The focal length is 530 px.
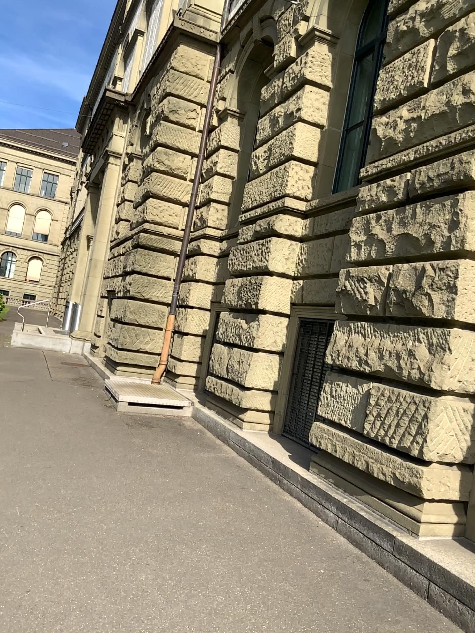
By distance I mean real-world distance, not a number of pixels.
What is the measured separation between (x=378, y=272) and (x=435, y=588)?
2.45 metres

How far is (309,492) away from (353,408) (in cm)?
91

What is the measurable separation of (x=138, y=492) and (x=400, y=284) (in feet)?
9.20

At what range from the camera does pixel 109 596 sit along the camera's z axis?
2850mm

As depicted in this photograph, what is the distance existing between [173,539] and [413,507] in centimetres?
177

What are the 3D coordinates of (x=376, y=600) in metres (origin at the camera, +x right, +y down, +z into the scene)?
(0.86, 1.79, 3.25)

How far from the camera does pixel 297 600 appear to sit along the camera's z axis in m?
3.12

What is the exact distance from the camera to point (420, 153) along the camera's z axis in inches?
177

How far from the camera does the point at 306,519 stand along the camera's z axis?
4496 mm

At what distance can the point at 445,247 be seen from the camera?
3.95 meters

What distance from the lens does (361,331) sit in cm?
470

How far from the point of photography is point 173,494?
4543 millimetres

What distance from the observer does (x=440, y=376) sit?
3805mm

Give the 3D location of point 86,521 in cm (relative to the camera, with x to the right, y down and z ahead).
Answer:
(-107, 151, 375)

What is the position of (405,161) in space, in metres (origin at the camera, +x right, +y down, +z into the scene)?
(1.50, -1.32, 4.66)

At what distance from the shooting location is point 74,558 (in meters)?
3.19
